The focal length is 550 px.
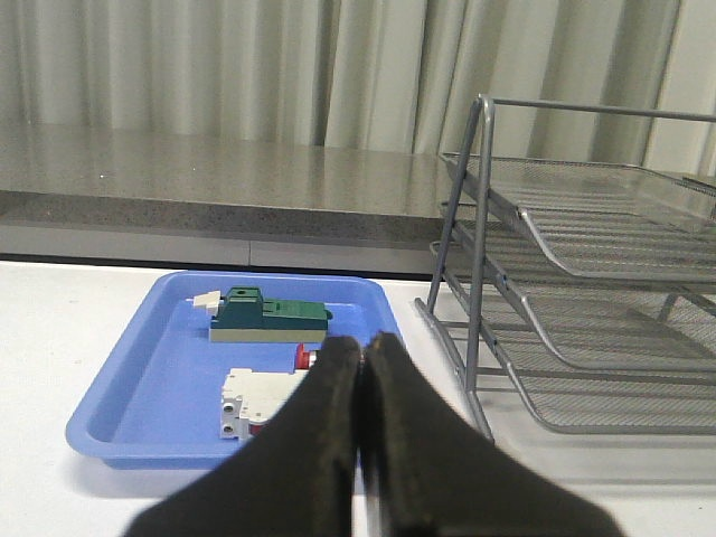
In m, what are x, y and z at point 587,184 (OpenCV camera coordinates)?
(0.292, -0.076, 0.704)

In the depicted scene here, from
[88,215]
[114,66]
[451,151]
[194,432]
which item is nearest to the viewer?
[194,432]

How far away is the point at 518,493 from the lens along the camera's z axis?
0.206ft

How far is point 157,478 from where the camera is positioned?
37.9 centimetres

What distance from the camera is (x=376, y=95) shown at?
1.256 metres

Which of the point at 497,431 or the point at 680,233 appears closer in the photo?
the point at 497,431

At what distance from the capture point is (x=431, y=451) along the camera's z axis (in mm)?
72

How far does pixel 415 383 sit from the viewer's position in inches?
3.75

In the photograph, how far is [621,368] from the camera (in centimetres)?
39.9

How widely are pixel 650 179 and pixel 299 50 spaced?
2.692ft

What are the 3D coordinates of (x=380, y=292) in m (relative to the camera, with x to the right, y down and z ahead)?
(0.026, 0.058, 0.650)

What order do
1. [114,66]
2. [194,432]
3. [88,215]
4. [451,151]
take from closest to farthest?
[194,432] < [88,215] < [114,66] < [451,151]

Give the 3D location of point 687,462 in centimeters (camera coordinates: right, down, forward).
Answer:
(26.3, 17.5, 44.2)

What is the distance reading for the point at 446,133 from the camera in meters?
1.315

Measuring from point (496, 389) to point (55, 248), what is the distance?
583 millimetres

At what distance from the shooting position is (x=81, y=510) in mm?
350

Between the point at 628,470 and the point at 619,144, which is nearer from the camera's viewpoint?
the point at 628,470

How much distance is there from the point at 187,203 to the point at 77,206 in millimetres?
135

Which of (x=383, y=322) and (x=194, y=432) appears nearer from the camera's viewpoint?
(x=194, y=432)

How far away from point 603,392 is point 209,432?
13.91 inches

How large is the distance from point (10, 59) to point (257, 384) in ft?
3.773

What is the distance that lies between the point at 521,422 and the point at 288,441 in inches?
17.71

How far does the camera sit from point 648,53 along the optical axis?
4.194 feet
